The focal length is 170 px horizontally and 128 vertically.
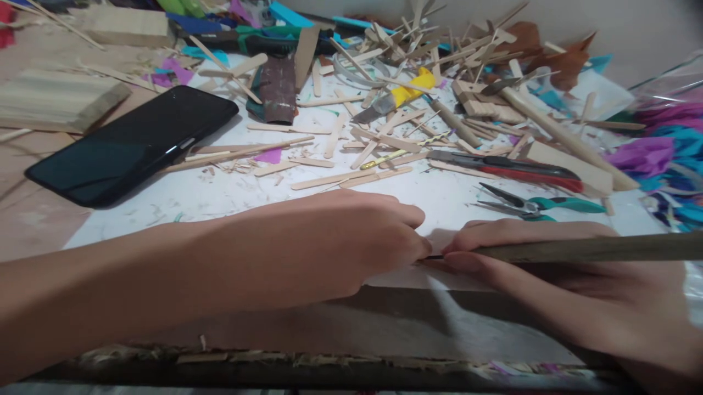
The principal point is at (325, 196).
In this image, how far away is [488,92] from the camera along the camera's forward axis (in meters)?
0.255

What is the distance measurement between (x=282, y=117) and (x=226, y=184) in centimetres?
11.3

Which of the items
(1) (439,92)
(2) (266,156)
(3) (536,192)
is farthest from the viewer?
(1) (439,92)

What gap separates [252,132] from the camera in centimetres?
18.5

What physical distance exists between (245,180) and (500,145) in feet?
1.137

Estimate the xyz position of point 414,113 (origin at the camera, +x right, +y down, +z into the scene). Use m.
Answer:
(0.120, -0.148, 0.232)

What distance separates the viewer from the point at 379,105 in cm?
21.9

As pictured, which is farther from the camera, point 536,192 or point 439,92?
point 439,92

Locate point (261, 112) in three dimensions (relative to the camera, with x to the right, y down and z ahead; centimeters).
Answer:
(-7.1, -12.3, 19.3)

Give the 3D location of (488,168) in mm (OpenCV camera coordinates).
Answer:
(196, -43, 207)

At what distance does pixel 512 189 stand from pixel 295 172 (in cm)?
26.1

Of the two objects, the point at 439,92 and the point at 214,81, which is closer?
the point at 214,81

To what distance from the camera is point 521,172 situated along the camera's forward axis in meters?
0.204

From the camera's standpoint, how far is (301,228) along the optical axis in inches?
3.03

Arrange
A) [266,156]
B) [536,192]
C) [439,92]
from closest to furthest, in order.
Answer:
[266,156] < [536,192] < [439,92]

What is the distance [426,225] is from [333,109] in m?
0.209

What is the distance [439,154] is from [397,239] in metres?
0.201

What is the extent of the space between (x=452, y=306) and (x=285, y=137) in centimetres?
26.0

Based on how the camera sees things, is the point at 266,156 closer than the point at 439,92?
Yes

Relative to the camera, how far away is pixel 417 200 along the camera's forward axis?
179mm

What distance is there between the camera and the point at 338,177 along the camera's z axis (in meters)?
0.177

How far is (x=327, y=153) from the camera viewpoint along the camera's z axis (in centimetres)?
18.8

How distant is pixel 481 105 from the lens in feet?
0.805
